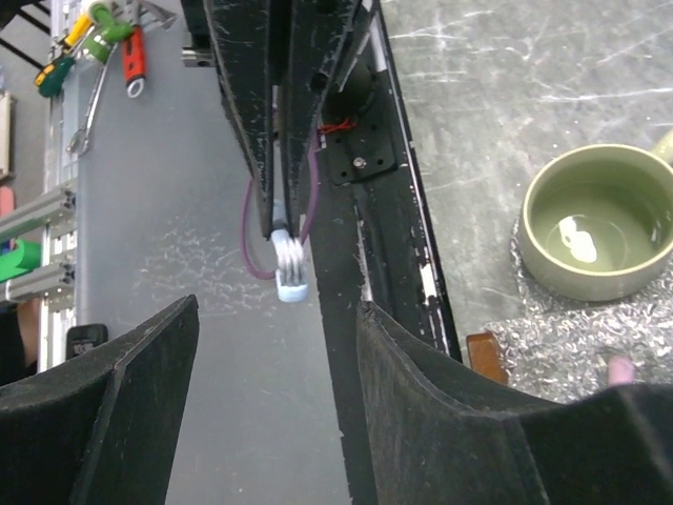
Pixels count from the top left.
Compute the distance along the gripper's forward axis from the finger tips to the green mug at (604, 218). [inches] 6.9in
Tell me whether the green mug at (604, 218) sits left of the fingers. no
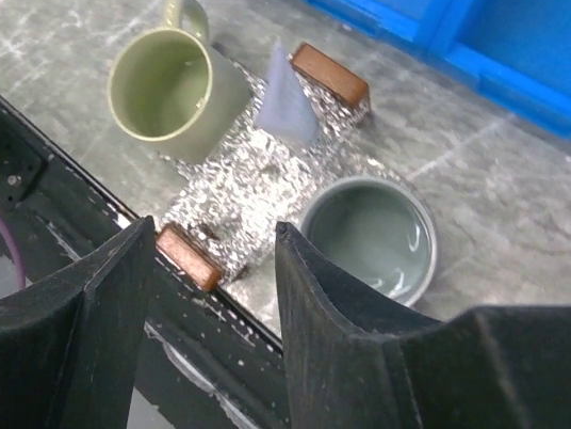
Compute the distance along the gripper's forward axis from the finger tips to the green mug. [inches] 10.4in
Tell me whether the green mug sits left of the fingers. yes
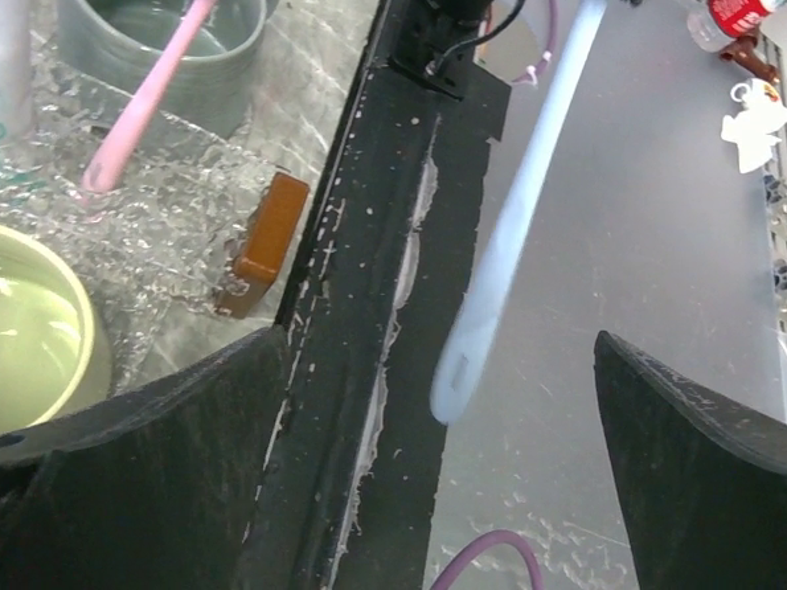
Compute the distance along the gripper's forward axis from the finger tips to the green cup. [inches] 2.5in
Tell me whether the green cup sits left of the fingers. yes
